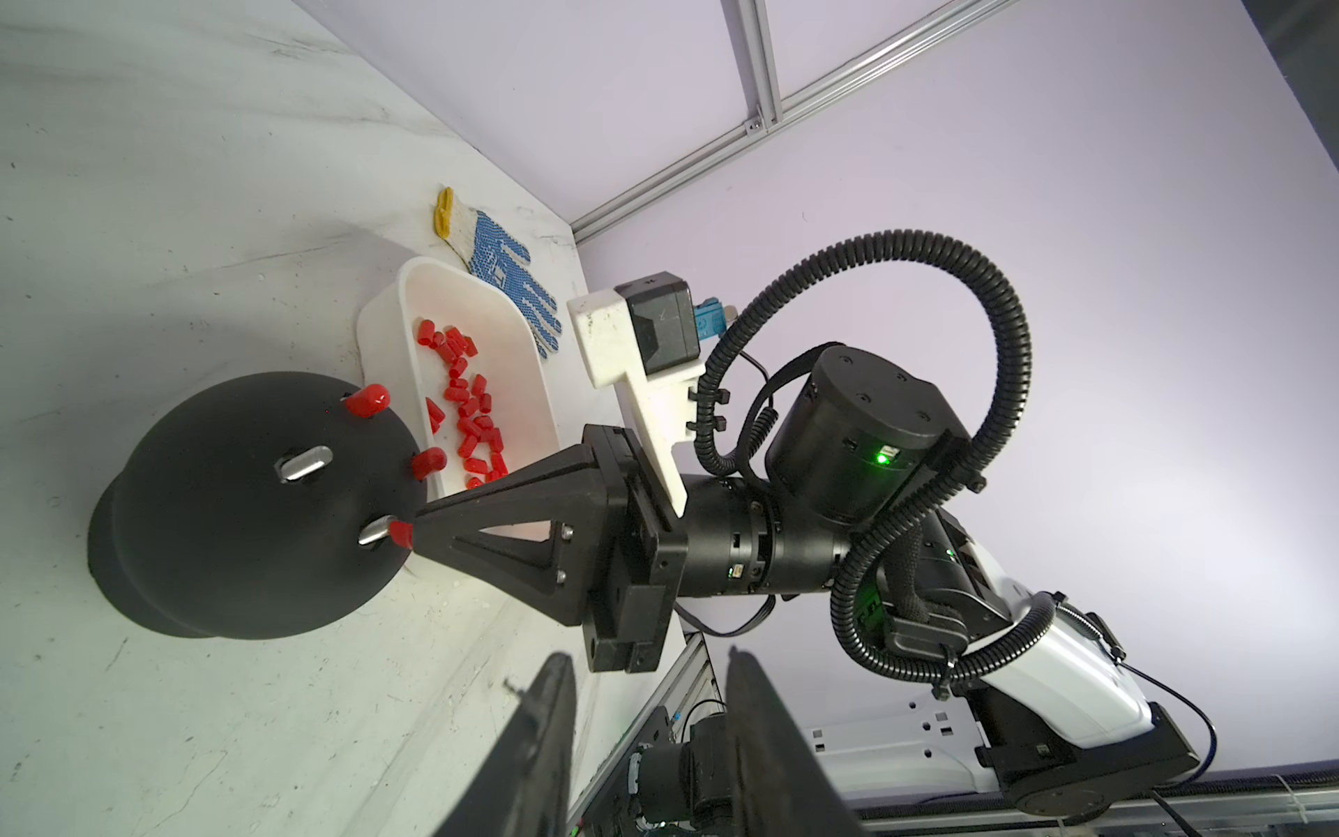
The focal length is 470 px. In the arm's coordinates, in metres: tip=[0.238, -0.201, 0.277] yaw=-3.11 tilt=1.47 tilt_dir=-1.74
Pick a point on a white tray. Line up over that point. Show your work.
White tray: pixel (377, 319)
Where the gripper would land: (659, 679)
Gap right in the picture ≈ -0.030 m
Gap up in the picture ≈ 0.271 m
Picture right, in the arm's axes = (cos(yaw), sin(yaw)) = (cos(-3.11), sin(-3.11)) = (-1.000, -0.032)
Picture up, in the arm's axes = (-sin(yaw), cos(yaw)) = (0.032, -1.000)
Move = gap right × picture right + gap up × picture up = -0.030 × (-1.000, -0.032) + 0.271 × (0.032, -1.000) = (0.039, -0.270) m
New position = tip + move = (0.238, -0.201) + (0.039, -0.270) = (0.277, -0.471) m
Distance to move = √(0.039² + (-0.270)²) = 0.273 m
Lined up before the move (within 0.02 m)? 0.273 ≥ 0.02, so no
